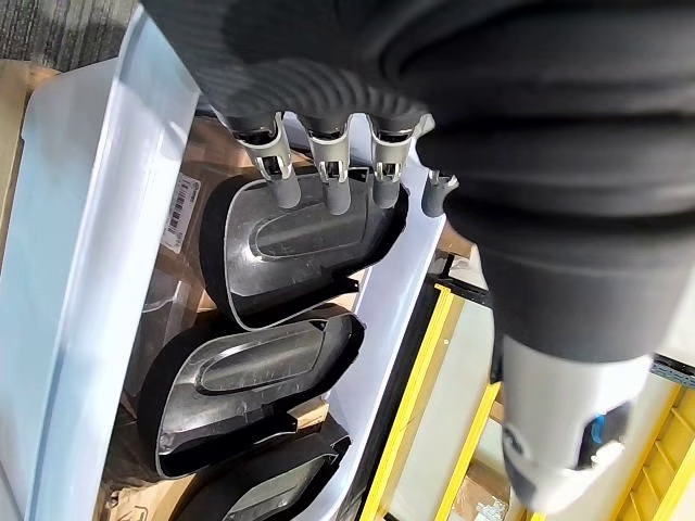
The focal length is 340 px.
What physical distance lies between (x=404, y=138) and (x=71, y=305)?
16.8 centimetres

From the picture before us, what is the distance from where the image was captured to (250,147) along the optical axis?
127 mm

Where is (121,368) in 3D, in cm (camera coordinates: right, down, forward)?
(-12.0, 4.5, 17.5)

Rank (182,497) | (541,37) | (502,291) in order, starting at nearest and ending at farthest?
(541,37)
(502,291)
(182,497)

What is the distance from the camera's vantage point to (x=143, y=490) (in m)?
0.316

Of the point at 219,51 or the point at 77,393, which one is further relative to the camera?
the point at 77,393

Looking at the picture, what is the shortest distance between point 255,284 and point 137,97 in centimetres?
23.2

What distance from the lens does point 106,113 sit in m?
0.141

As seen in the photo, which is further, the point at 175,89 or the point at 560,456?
the point at 175,89

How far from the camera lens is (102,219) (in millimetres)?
151

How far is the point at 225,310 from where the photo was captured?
1.053 feet

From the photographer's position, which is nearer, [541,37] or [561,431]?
[541,37]

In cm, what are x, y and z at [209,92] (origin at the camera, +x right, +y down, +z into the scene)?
(-3.9, -5.0, 9.2)

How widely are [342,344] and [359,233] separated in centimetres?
17.4

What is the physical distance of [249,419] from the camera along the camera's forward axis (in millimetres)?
418

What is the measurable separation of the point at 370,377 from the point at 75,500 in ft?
1.365

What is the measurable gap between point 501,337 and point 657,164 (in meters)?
0.036

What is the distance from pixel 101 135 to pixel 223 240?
149 millimetres

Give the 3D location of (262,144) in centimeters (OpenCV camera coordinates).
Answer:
(-3.4, -5.0, 12.5)

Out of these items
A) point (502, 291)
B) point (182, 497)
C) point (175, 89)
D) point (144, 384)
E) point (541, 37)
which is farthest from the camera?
point (182, 497)

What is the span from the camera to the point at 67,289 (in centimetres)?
15.9

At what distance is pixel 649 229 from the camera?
0.047 m

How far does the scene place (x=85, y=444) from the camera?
0.582ft
